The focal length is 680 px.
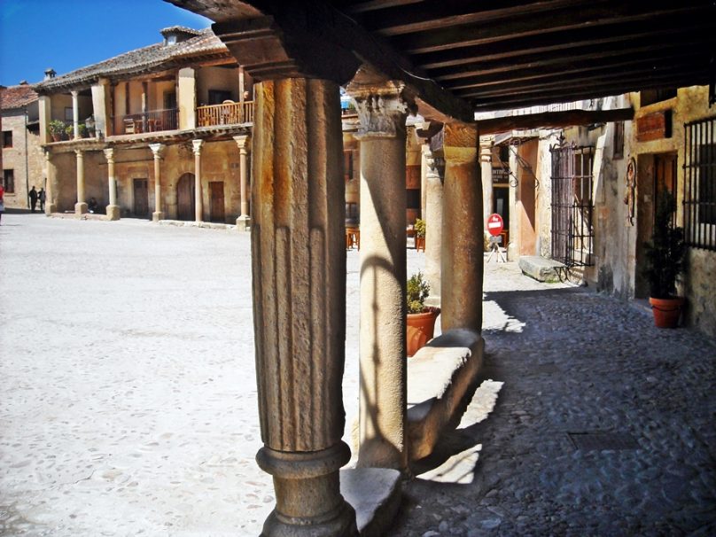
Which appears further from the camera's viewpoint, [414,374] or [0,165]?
[414,374]

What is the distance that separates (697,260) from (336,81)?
21.2 ft

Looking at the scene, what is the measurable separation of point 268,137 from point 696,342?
21.0ft

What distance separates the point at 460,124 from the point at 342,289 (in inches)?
150

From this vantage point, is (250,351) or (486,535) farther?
(250,351)

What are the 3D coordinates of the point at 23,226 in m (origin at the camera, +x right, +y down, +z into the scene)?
(-12.39, -1.56, 25.36)

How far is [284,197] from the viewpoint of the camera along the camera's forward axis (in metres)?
2.56

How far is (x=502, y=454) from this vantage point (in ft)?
14.7

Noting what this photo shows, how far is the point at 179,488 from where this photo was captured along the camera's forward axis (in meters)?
4.04

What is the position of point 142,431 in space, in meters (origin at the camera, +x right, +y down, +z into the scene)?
(-1.59, 1.20, 5.05)

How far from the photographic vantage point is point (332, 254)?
8.71 ft

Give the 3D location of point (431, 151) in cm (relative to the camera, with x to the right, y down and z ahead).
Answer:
(87, -139, 816)

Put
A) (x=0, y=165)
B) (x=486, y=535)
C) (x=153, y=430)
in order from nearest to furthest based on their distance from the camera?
(x=0, y=165), (x=486, y=535), (x=153, y=430)

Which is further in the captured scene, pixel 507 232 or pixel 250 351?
pixel 507 232

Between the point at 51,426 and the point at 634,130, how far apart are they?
8057mm

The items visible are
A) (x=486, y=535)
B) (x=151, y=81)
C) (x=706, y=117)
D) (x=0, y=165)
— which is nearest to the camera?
(x=0, y=165)

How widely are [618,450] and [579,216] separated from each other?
27.8 feet

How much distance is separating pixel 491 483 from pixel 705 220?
199 inches

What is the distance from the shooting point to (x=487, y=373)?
6484mm

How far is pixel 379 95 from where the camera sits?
13.1ft

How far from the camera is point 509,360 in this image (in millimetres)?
6996

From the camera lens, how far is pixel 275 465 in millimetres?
2686

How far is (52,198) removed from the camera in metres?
32.9
